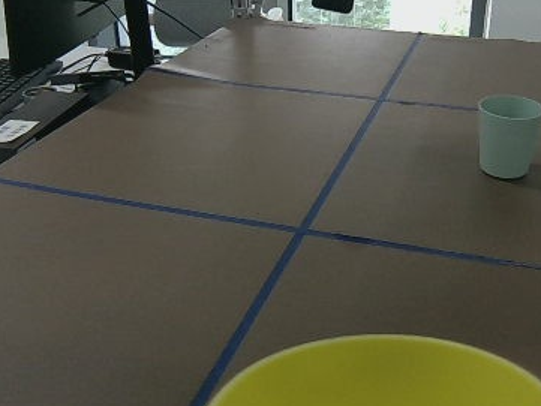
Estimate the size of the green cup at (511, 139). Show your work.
Actual size ≈ 10.2 cm
Endpoints: (511, 96), (511, 177)
Size in pixels = 177 − 96 = 81 px
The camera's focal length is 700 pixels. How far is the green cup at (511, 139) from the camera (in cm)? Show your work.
Depth = focal length × actual size / size in pixels = 700 × 10.2 / 81 = 88.1 cm
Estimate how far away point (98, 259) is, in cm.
66.8
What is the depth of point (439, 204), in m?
0.78
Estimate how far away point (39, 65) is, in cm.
106.5
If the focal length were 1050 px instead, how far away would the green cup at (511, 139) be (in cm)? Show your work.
Depth = focal length × actual size / size in pixels = 1050 × 10.2 / 81 = 132.2 cm
